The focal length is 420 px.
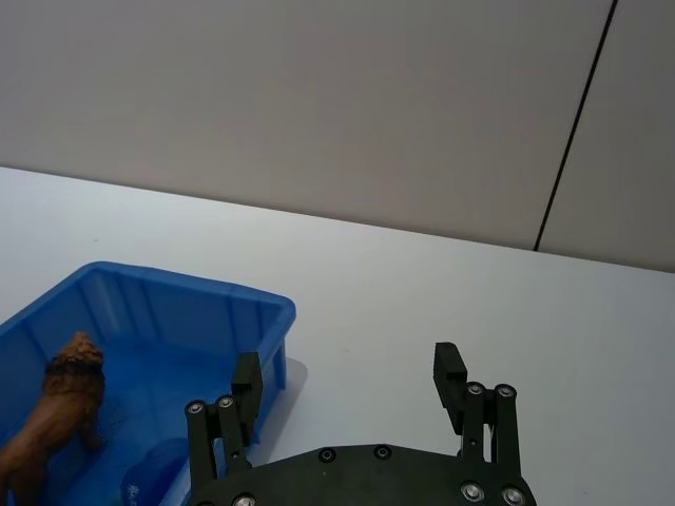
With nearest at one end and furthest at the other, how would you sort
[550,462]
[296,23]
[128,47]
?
[550,462], [296,23], [128,47]

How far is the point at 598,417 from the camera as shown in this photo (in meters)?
0.31

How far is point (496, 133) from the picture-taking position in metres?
0.43

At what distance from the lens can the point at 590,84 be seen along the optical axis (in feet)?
1.27

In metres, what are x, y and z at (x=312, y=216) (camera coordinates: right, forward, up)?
(-0.030, 0.546, 0.048)

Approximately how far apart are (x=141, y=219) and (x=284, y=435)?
357 millimetres

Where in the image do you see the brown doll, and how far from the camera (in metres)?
(65, 409), 0.237 metres

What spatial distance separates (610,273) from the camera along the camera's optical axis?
44.5 centimetres

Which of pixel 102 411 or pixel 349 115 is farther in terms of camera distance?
pixel 349 115

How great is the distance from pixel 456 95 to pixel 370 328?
25.1cm

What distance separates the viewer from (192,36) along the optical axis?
0.46m

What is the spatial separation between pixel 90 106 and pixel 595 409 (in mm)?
659

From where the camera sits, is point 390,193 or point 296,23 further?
point 390,193

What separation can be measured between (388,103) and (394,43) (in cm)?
5.9

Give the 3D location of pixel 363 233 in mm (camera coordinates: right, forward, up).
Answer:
(33, 505, 24)

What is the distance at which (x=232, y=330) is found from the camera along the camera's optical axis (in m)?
0.32

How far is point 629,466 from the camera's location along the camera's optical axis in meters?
0.28

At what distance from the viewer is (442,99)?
1.406 ft
